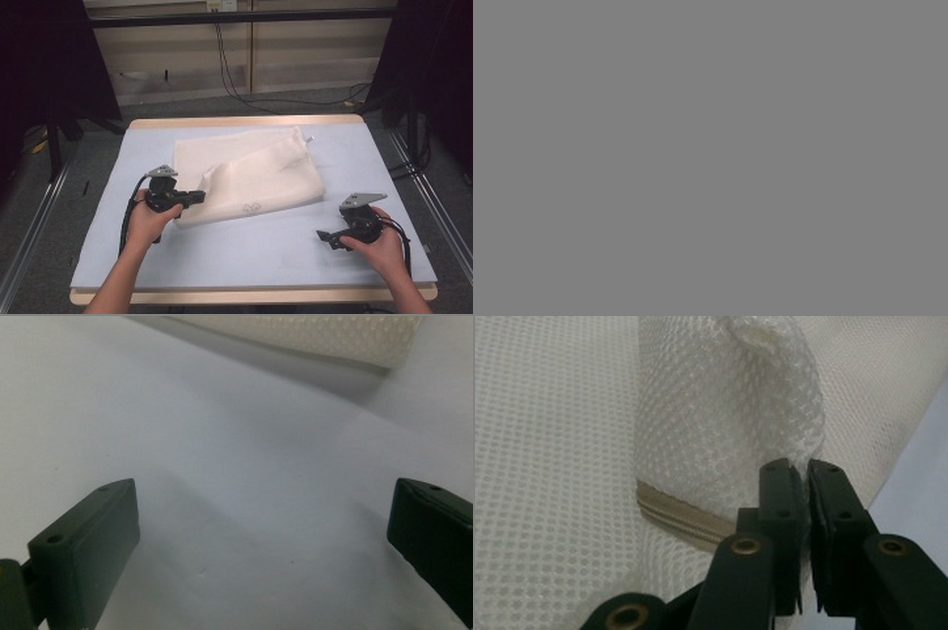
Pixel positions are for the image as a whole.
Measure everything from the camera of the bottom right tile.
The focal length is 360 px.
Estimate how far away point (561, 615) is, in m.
0.110
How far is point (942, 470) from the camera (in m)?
0.252
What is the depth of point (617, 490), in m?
0.165
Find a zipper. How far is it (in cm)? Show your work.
Location: (670, 513)
Edges: (675, 531), (687, 503)
Apparent size = √((687 − 675)² + (531 − 503)²) = 30 px
True size ≈ 1.3 cm
Depth = focal length × true size / apparent size = 360 × 1.3 / 30 = 15.6 cm
